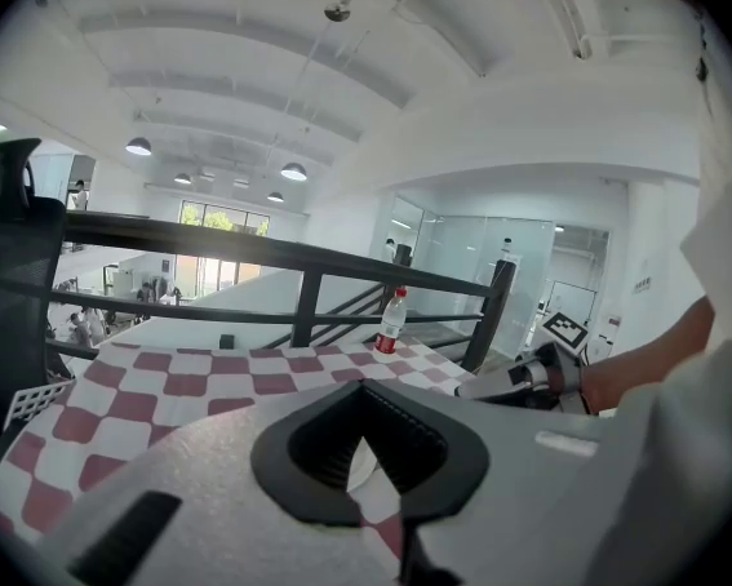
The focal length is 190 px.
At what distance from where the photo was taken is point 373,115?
3.035 meters

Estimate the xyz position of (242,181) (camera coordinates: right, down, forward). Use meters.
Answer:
(-3.639, -3.317, 4.697)

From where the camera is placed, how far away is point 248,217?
524.7 cm

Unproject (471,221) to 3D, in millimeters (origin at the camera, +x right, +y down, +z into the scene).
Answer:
(2309, -1548, 3854)

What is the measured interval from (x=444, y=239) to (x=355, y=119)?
10.782 ft

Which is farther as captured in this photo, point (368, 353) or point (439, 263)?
point (439, 263)

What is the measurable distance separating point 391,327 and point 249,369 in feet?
1.305

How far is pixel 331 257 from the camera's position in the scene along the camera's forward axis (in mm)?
630

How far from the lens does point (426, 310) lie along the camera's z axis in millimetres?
4614

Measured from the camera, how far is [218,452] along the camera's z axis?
4.2 cm

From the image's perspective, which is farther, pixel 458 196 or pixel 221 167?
pixel 221 167

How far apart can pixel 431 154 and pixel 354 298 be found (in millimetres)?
2260

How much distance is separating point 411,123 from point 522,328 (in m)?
3.993

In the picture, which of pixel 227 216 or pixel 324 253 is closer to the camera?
pixel 324 253

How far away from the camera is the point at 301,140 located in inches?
150.06

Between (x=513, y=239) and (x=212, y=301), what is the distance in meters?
4.693

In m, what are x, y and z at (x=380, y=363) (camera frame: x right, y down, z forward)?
(0.046, 0.222, 0.599)

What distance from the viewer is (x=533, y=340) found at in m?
4.474

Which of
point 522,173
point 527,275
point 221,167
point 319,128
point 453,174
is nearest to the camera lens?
point 522,173

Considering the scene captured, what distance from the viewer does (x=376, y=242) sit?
149.91 inches

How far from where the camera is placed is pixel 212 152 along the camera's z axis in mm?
3836

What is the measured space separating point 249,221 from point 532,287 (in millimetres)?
7298

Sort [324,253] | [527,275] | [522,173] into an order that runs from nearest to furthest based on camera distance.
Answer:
[324,253] → [522,173] → [527,275]
